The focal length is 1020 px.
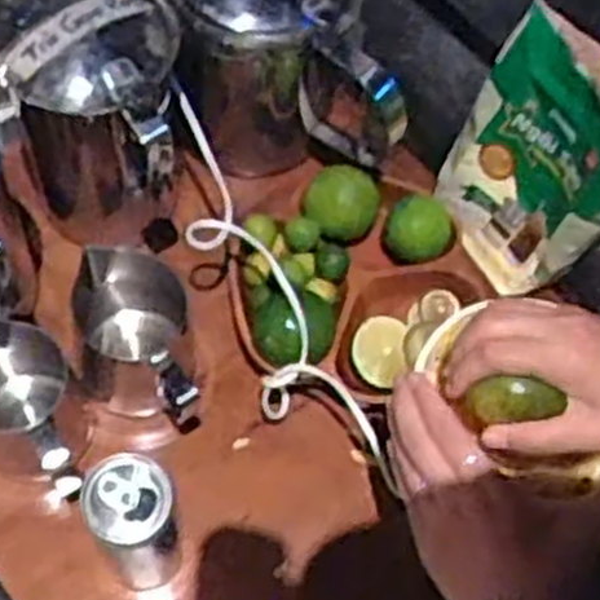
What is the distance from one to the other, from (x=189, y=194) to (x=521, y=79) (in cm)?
25.6

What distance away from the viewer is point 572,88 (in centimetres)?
68.9

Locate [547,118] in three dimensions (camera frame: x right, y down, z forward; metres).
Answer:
(0.170, -0.125, 0.718)

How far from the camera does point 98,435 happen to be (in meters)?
0.739

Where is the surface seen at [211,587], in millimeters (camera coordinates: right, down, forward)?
(-61, 199, 698)

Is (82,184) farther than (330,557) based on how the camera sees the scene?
Yes

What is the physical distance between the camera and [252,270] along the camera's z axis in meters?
0.767

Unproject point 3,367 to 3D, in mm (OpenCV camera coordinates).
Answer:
(-211, 48, 711)

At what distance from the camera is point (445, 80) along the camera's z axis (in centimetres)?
81.2

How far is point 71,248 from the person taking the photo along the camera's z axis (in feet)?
2.623

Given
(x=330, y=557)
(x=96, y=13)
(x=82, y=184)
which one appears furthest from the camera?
(x=82, y=184)

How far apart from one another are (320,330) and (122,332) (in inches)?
6.13

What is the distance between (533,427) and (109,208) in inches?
14.87

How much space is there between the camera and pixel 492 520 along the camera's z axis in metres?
0.558

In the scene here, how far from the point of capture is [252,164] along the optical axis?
0.830 meters

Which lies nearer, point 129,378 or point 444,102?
point 129,378

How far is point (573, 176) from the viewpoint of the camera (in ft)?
2.370

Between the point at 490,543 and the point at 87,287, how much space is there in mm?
347

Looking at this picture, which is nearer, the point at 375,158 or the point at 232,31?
the point at 232,31

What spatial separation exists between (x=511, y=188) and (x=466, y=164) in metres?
0.041

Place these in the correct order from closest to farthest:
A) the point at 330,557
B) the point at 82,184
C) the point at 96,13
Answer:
1. the point at 96,13
2. the point at 330,557
3. the point at 82,184

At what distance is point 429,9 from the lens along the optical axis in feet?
2.542

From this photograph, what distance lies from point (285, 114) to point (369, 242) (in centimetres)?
12.7
